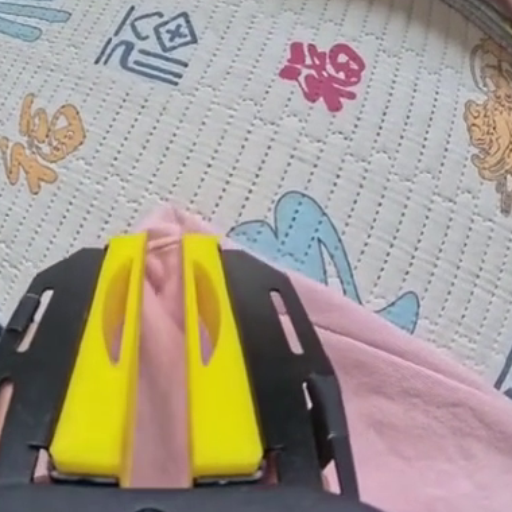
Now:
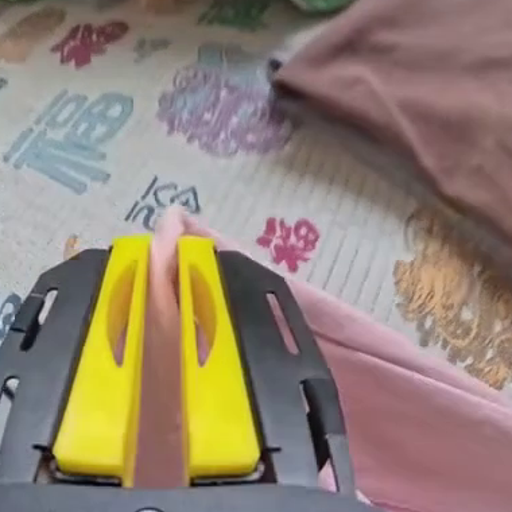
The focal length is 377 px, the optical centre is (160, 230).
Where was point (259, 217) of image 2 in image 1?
[280, 43]
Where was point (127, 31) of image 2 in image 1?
out of view
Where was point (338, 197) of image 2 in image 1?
[383, 18]
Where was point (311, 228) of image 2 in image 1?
[353, 55]
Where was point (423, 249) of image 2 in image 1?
[495, 90]
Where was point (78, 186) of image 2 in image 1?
[31, 33]
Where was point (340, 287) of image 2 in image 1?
[399, 131]
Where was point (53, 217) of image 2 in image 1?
[3, 78]
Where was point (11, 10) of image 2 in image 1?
out of view
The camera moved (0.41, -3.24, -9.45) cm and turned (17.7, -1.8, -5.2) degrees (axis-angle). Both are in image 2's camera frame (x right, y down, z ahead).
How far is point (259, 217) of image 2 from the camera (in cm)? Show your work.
Same point in image 1: (280, 43)
Lens distortion: too large to triangulate
Depth by eye ≈ 35.8 cm
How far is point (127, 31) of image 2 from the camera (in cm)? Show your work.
Same point in image 1: out of view, so can't triangulate
Depth by eye ≈ 58.9 cm
